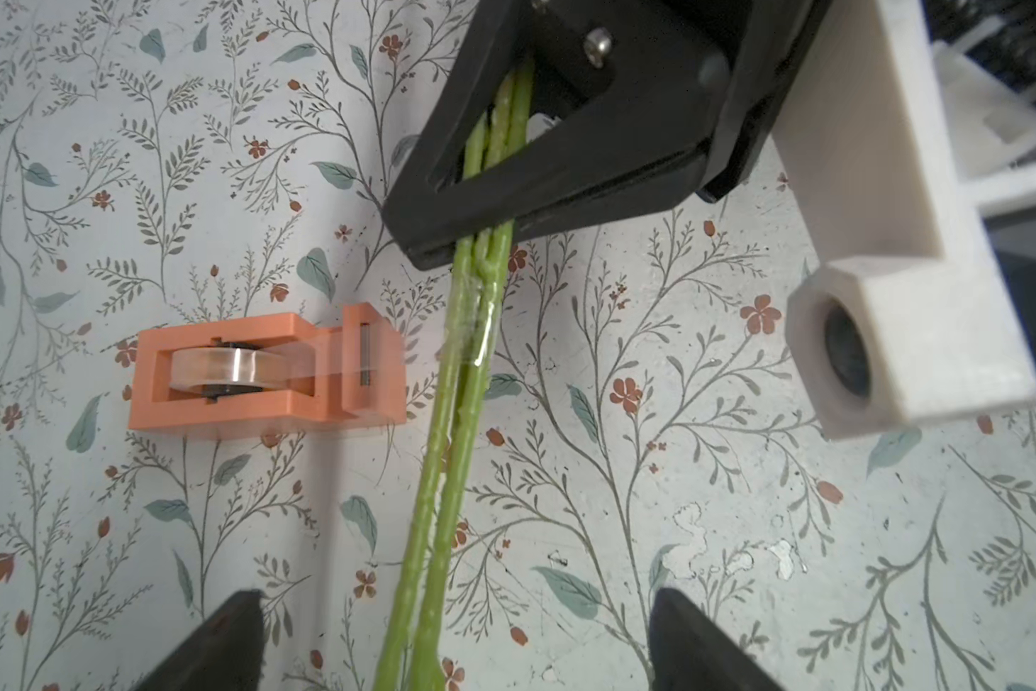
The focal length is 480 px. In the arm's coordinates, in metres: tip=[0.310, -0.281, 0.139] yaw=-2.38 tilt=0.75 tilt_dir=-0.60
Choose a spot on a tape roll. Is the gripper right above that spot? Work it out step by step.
Tape roll: at (206, 370)
Spot straight below the gripper: (526, 537)
Gap right in the picture ≈ -0.123 m
Gap up in the picture ≈ 0.066 m
Picture right, in the arm's axes = (cos(yaw), sin(yaw)) = (cos(-2.38), sin(-2.38)) = (-0.724, -0.690)
Picture up, in the arm's axes = (-sin(yaw), cos(yaw)) = (0.690, -0.724)
Move = gap right × picture right + gap up × picture up = -0.123 × (-0.724, -0.690) + 0.066 × (0.690, -0.724) = (0.135, 0.037) m
Goal = tip + move = (0.310, -0.281) + (0.135, 0.037) = (0.445, -0.244) m
Length of the move = √(0.135² + 0.037²) = 0.140 m
Lined up (within 0.02 m)? 0.140 ≥ 0.02, so no
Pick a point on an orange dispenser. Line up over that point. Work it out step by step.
Orange dispenser: at (343, 388)
Spot straight below the gripper: (526, 537)
Gap right in the picture ≈ -0.071 m
Gap up in the picture ≈ 0.059 m
Picture right, in the arm's axes = (cos(yaw), sin(yaw)) = (cos(-2.38), sin(-2.38)) = (-0.724, -0.690)
Picture up, in the arm's axes = (-sin(yaw), cos(yaw)) = (0.690, -0.724)
Move = gap right × picture right + gap up × picture up = -0.071 × (-0.724, -0.690) + 0.059 × (0.690, -0.724) = (0.092, 0.006) m
Goal = tip + move = (0.310, -0.281) + (0.092, 0.006) = (0.402, -0.275) m
Length of the move = √(0.092² + 0.006²) = 0.092 m
Lined up before the move (within 0.02 m)? 0.092 ≥ 0.02, so no
